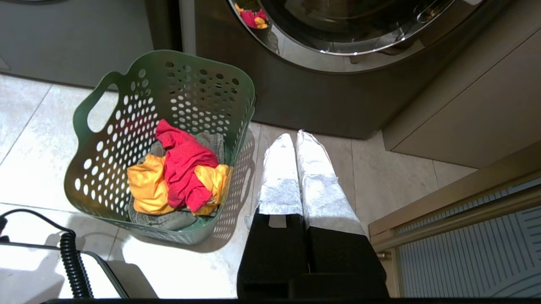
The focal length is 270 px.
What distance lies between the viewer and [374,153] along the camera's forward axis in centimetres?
97.7

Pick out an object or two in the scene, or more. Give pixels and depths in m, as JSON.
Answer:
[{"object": "ribbed panel", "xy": [474, 245], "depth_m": 0.509}, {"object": "dark green laundry basket", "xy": [127, 126], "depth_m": 0.591}]

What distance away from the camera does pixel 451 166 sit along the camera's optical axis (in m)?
1.02

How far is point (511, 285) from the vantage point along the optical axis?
43.2 cm

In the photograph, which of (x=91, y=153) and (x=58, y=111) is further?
(x=58, y=111)

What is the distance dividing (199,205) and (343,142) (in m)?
0.57

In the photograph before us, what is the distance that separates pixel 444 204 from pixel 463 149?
0.50 meters

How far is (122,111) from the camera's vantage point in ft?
1.84

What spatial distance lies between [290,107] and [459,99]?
1.515 ft

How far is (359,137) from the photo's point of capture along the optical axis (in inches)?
37.73

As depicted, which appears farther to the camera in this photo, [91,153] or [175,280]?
[175,280]

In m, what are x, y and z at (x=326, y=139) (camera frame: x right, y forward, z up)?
(0.199, 0.964, 0.047)

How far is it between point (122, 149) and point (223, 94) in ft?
0.89

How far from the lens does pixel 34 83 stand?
32.26 inches

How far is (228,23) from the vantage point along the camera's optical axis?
0.62 meters

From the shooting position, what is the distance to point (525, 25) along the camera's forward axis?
56.0 centimetres

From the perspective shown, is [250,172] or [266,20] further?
[250,172]

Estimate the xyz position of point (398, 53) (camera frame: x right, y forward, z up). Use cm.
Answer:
(29.8, 62.6, 23.0)
